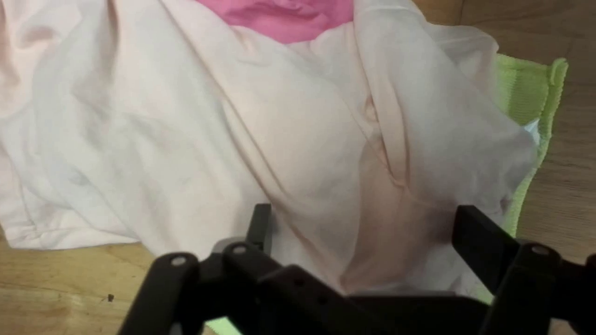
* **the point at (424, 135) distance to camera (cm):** 17.1
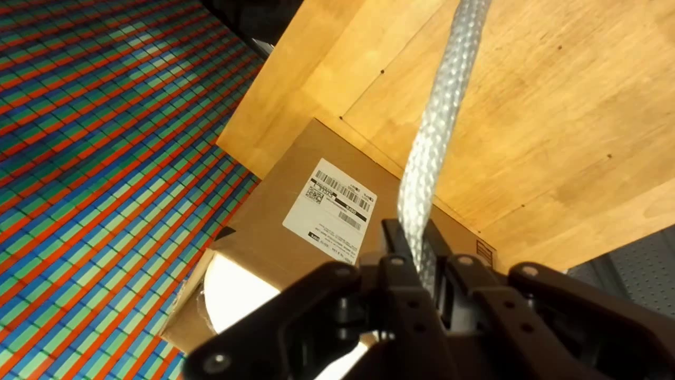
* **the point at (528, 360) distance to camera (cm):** 7.6
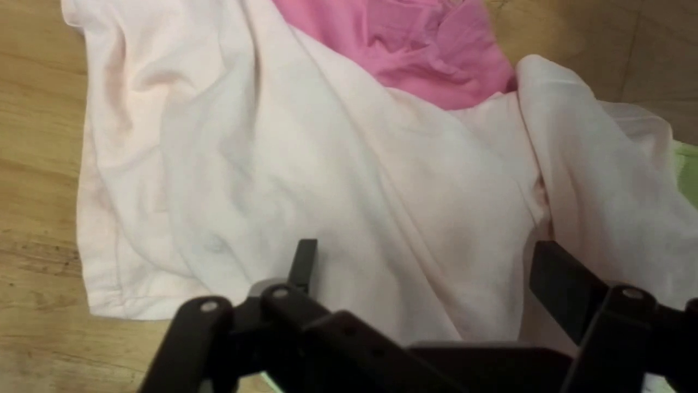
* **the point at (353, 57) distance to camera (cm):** 21.4
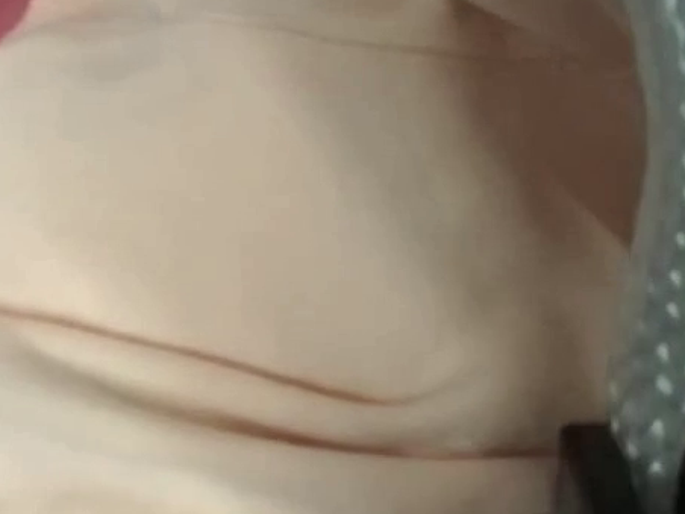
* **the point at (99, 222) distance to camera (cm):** 17.6
